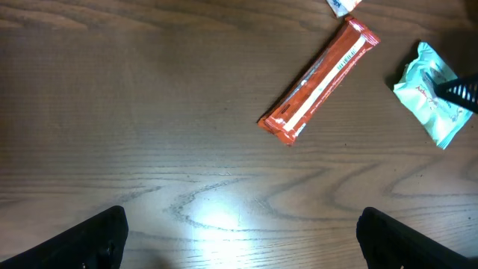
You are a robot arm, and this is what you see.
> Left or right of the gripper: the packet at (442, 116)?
right
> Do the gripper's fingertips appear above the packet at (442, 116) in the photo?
no
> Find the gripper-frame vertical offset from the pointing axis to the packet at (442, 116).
55 mm down
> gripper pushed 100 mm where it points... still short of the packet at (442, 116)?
yes
